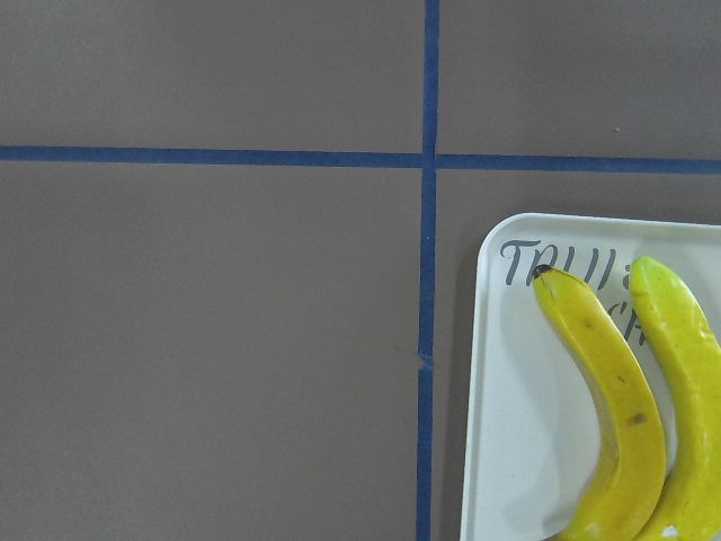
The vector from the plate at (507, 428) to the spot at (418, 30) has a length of 10.8 inches.
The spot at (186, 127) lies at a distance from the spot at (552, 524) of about 14.4 inches.
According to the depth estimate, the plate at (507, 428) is 14.0 inches from the camera.
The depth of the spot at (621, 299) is 14.1 inches.
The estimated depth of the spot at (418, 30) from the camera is 13.9 inches.
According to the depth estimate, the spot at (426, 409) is 14.0 inches from the camera.
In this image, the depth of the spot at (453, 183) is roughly 14.0 inches.
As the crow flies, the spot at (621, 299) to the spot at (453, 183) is 5.5 inches.
